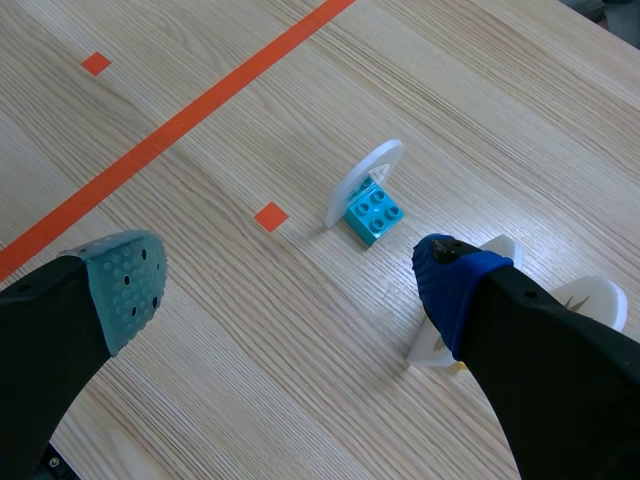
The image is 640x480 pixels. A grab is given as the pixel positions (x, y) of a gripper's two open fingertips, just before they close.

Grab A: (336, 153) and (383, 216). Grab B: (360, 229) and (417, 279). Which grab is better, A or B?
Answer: A

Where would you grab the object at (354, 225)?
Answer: [[340, 155], [395, 199]]

